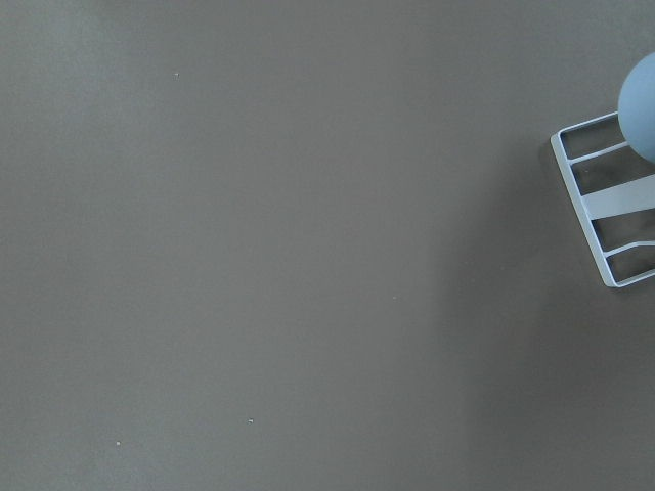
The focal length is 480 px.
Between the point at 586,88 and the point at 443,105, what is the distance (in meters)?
0.12

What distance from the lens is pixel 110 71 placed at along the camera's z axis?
0.40 meters

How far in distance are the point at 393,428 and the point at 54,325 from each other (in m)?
0.29

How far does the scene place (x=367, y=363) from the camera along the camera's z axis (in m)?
0.38

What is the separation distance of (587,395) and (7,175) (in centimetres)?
50.7

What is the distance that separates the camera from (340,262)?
1.268 ft

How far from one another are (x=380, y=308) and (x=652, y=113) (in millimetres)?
224

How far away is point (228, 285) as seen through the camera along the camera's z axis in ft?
1.27

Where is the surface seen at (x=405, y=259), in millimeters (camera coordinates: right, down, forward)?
(63, 9, 386)

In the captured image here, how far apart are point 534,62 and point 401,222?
0.566ft

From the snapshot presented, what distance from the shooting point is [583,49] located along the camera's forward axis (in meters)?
0.39

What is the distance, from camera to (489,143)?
1.278ft

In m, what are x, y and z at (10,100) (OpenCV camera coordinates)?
(-0.268, -0.125, 0.400)

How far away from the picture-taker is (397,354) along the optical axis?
38.1 cm

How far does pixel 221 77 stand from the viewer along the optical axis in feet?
1.31

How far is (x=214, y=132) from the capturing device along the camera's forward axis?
39.5 centimetres

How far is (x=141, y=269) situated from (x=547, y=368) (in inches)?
13.23

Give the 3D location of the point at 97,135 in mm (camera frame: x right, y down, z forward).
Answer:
(-192, -94, 397)
